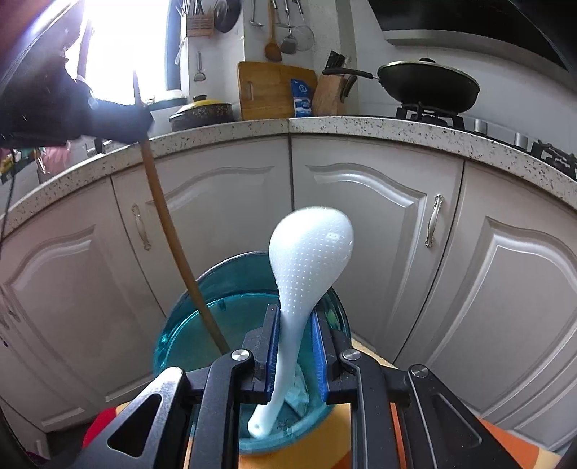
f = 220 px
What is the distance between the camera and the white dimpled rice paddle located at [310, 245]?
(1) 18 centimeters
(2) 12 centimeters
2
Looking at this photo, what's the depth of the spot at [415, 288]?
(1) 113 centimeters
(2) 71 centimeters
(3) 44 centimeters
3
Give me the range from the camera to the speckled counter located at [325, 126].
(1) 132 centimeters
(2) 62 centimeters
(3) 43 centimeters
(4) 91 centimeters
3
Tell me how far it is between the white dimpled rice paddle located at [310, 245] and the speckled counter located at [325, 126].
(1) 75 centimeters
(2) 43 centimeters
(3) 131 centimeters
2
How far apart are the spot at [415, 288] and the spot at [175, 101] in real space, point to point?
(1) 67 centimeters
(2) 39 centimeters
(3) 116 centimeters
3
